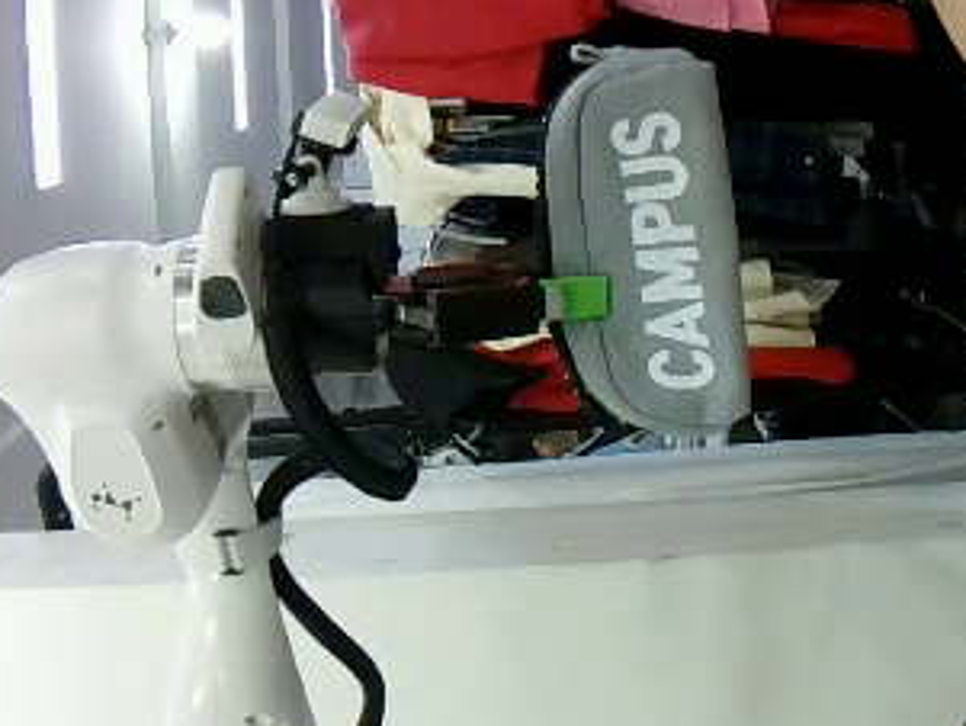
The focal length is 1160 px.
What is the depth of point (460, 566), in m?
1.85
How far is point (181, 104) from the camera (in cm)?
383.9
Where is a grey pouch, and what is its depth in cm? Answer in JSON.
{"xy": [640, 203], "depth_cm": 60.0}
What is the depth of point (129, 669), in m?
1.83
